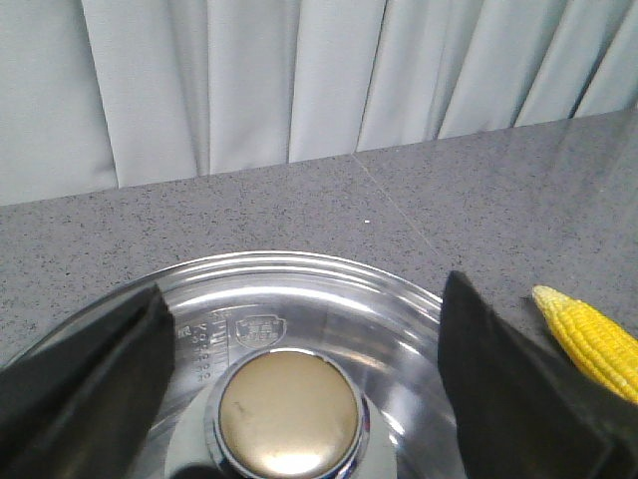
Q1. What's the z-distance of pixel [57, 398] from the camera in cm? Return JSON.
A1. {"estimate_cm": 7}

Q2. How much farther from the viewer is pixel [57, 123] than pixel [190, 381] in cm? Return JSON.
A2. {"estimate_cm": 20}

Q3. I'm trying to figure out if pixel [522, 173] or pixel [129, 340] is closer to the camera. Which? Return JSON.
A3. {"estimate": "pixel [129, 340]"}

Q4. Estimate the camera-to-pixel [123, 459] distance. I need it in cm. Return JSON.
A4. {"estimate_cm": 9}

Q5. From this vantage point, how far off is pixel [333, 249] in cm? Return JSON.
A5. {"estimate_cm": 47}

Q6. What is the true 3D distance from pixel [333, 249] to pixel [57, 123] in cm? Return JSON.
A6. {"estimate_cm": 28}

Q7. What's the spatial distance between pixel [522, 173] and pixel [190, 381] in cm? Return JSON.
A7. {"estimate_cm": 52}

